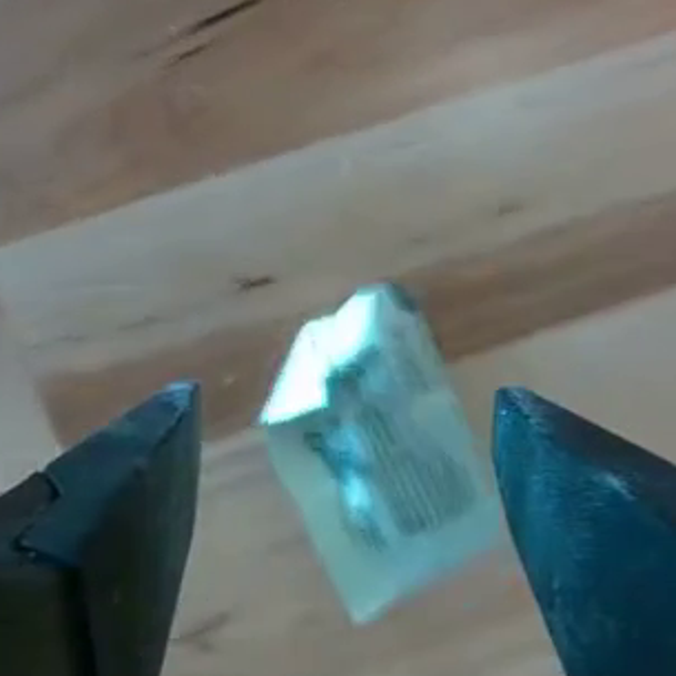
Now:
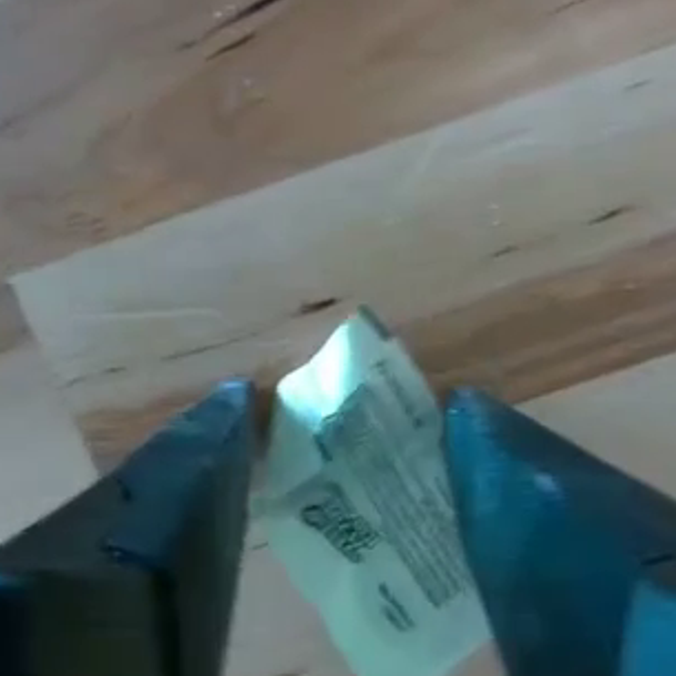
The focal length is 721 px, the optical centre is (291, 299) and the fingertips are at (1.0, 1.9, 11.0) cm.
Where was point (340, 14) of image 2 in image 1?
[280, 31]
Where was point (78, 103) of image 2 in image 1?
[46, 100]
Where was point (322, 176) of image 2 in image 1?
[263, 169]
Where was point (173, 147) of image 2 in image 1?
[132, 140]
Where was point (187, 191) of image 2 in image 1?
[143, 180]
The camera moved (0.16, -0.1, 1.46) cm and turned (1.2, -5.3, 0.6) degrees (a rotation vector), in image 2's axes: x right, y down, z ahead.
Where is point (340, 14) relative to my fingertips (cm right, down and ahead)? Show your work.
In image 1: (280, 31)
Lens distortion: small
Without the rotation = (280, 31) rotated by (-1.2, 5.3, -0.6) degrees = (344, 47)
Disparity in y = 47 − 14 = 33 px
Pixels from centre = 47 − 299 = -252 px
Depth = (focal length × move down − pixels from centre × move ahead) ÷ disparity = (721 × (-0.1) − (-252) × 1.46) ÷ 33 = (-72.1 − (-367.92)) ÷ 33 = 295.82 ÷ 33 = 9.0 cm
Right of the camera = (x − centre x) × depth ÷ focal length = (340 − 291) × 9.0 ÷ 721 = 0.6 cm
Down from the camera = (y − centre y) × depth ÷ focal length = (14 − 299) × 9.0 ÷ 721 = -3.6 cm
Offset = (right, down, depth) − fingertips = (0.6, -3.6, 9.0) − (1.0, 1.9, 11.0) = (-0.4, -5.5, -2.0) cm
Would closing now pinch that exact spot? no
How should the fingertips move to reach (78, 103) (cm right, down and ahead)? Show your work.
In image 1: (46, 100)
Lens distortion: small
Without the rotation = (46, 100) rotated by (-1.2, 5.3, -0.6) degrees = (118, 123)
Disparity in x = 118 − 78 = 40 px
Pixels from centre = 118 − 291 = -173 px
Depth = (focal length × move right − pixels from centre × move ahead) ÷ disparity = (721 × 0.16 − (-173) × 1.46) ÷ 40 = (115.36 − (-252.58)) ÷ 40 = 367.94 ÷ 40 = 9.2 cm
Right of the camera = (x − centre x) × depth ÷ focal length = (78 − 291) × 9.2 ÷ 721 = -2.7 cm
Down from the camera = (y − centre y) × depth ÷ focal length = (103 − 299) × 9.2 ÷ 721 = -2.5 cm
Offset = (right, down, depth) − fingertips = (-2.7, -2.5, 9.2) − (1.0, 1.9, 11.0) = (-3.7, -4.4, -1.8) cm
Would closing now pinch that exact spot? no
